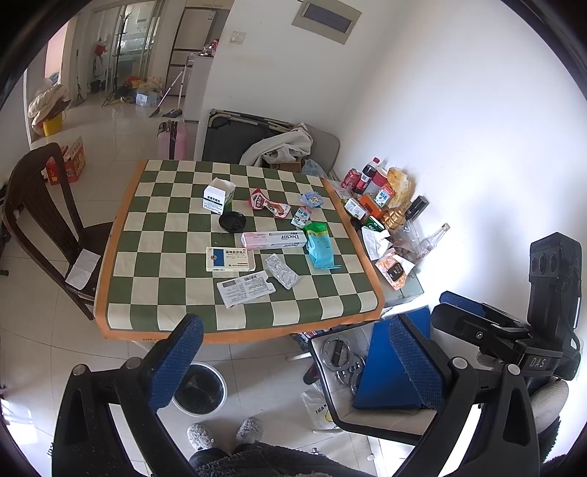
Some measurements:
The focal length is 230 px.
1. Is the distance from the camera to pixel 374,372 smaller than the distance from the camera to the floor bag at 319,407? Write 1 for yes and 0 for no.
1
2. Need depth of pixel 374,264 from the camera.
About 82.9 centimetres.
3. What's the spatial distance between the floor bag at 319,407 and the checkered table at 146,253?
About 111.9 centimetres.
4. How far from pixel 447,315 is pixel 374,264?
About 73.7 centimetres.
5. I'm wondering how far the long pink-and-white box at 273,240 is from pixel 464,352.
About 86.2 centimetres.
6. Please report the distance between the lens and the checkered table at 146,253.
About 53.9 centimetres.
